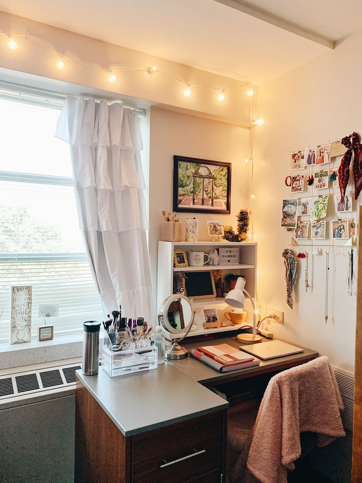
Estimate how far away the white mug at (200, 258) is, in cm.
247.9
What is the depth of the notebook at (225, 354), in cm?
211.1
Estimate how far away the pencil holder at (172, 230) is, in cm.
239.1
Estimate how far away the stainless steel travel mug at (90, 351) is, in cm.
178.6
